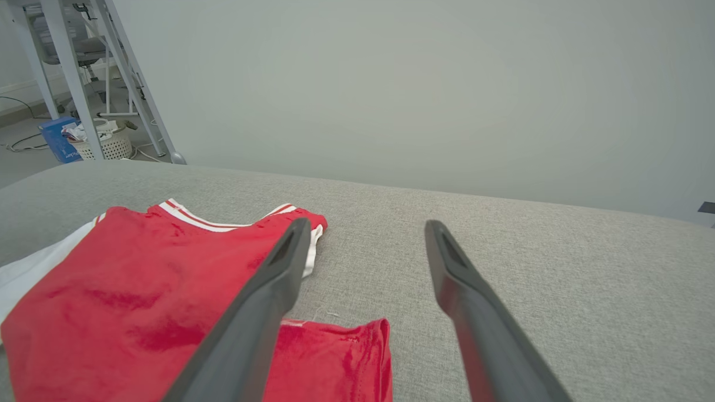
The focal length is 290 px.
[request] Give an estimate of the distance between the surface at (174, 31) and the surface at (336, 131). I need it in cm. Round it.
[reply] 40 centimeters
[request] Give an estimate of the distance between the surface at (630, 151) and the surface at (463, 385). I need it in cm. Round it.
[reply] 48 centimeters
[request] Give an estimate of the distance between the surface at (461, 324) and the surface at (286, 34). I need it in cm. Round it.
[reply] 57 centimeters
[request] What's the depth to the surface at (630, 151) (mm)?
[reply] 432 millimeters
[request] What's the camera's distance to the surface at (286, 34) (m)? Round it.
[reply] 0.51 meters
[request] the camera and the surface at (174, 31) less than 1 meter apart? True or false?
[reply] true
